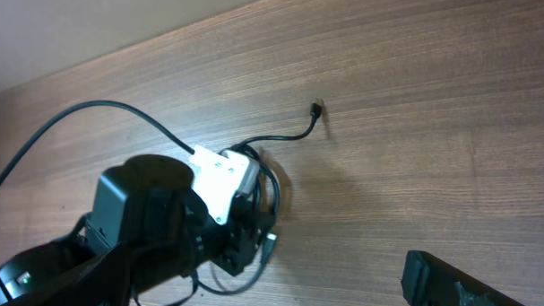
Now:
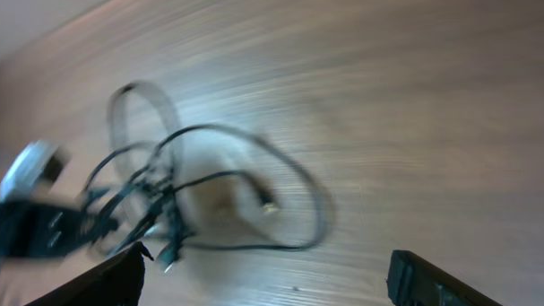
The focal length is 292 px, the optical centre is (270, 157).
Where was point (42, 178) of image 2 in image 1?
moved
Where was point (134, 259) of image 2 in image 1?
on the gripper
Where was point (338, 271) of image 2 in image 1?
[383, 299]
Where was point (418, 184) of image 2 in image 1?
[458, 211]
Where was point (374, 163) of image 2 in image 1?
[414, 193]
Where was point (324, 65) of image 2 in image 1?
[364, 105]
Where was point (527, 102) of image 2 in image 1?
out of view
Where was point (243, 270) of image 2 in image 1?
[279, 302]
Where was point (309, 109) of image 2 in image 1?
[350, 142]
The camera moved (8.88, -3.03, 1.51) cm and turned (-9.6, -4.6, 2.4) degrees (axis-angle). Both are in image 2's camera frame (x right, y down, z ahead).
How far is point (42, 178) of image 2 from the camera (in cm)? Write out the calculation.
Same point in image 1: it moved, so can't triangulate
Depth ≈ 32.8 cm
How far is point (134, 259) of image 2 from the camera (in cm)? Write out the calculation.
Same point in image 1: it moves with the camera, so can't triangulate
Depth ≈ 8.9 cm
